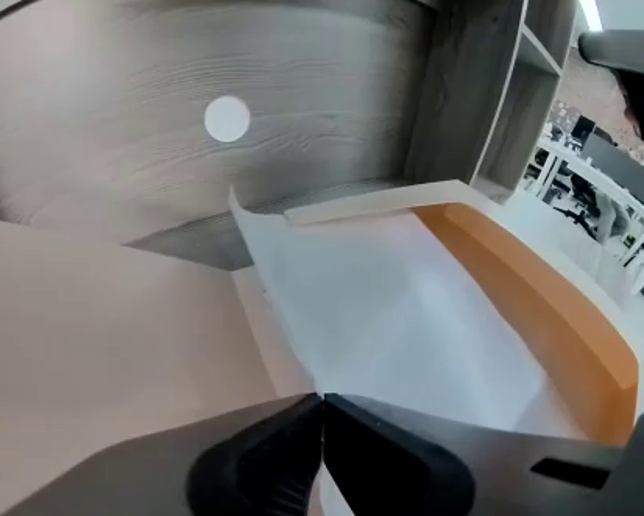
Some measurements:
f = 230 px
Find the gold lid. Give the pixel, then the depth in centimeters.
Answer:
Not visible.
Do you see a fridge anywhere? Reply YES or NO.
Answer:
NO.
